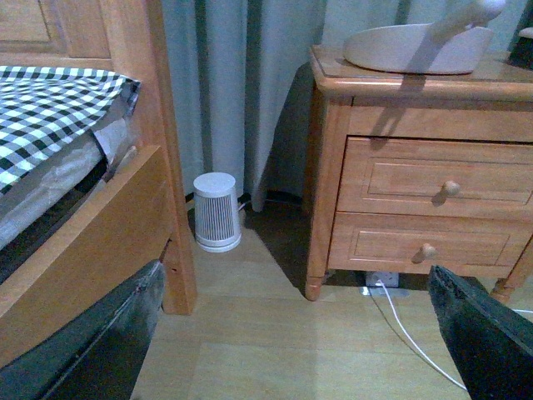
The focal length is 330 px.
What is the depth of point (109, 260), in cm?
36.4
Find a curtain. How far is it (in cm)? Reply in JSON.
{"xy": [241, 92], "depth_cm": 82.3}
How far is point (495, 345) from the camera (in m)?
0.074
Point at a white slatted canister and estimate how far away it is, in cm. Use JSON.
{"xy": [217, 211], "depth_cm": 85.4}
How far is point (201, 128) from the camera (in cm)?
86.4
